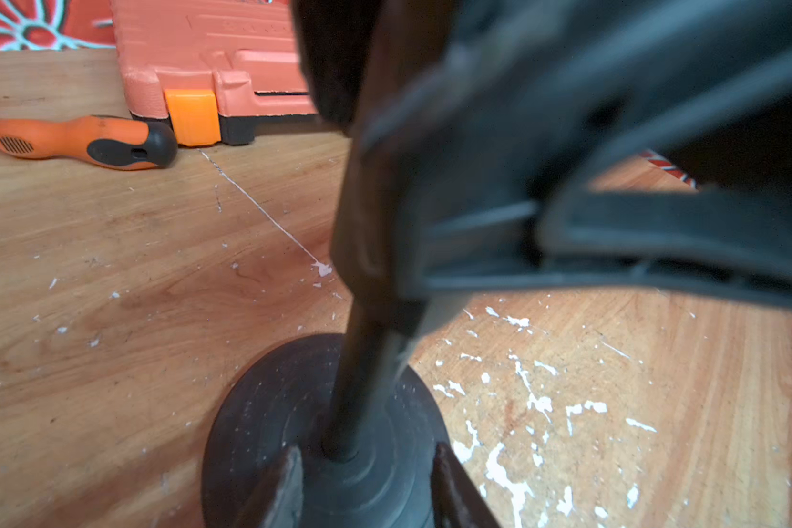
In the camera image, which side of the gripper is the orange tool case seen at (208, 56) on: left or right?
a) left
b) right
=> a
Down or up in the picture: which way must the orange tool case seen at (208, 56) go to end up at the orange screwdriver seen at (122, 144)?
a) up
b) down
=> b
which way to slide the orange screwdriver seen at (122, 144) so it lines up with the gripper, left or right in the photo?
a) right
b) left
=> a
